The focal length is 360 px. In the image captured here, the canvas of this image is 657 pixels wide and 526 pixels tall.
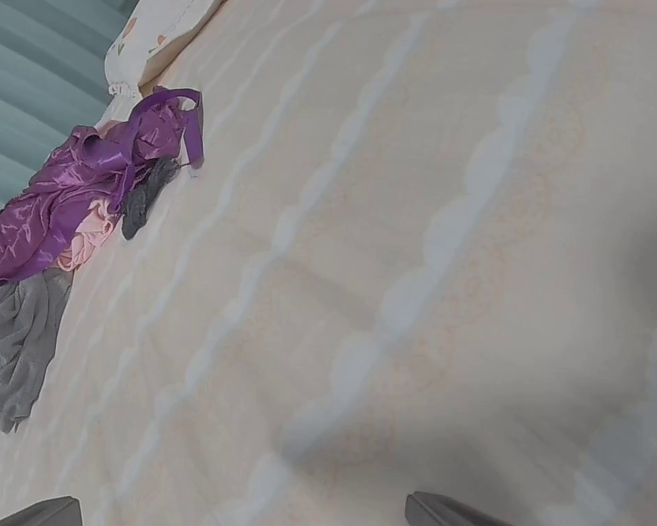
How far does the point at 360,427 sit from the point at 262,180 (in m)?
0.151

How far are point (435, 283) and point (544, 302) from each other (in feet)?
0.113

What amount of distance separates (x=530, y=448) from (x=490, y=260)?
5.6 cm

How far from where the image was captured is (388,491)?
95mm

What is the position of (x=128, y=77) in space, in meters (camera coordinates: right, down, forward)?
(-0.326, -0.341, 0.540)

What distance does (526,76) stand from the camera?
13.3cm

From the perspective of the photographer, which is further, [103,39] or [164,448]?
[103,39]

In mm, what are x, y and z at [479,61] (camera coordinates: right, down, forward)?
(69, -89, 151)

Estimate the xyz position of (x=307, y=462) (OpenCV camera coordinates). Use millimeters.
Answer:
(-5, 68, 113)

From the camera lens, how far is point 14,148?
1.081m

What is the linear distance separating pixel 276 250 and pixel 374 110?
0.276ft

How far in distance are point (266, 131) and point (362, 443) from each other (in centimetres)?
19.8

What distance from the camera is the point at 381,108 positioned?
175 millimetres

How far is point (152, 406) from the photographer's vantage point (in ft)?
0.584

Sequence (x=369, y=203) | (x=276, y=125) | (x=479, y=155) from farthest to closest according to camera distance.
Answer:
1. (x=276, y=125)
2. (x=369, y=203)
3. (x=479, y=155)

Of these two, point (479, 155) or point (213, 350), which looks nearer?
point (479, 155)

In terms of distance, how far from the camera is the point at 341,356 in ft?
0.419

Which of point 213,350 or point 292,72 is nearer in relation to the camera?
point 213,350

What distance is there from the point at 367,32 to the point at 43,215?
16.24 inches

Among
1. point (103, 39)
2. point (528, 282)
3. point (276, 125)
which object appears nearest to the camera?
point (528, 282)

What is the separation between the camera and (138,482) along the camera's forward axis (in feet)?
0.509

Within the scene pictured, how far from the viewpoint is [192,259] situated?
0.726 feet

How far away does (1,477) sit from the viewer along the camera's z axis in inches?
12.73
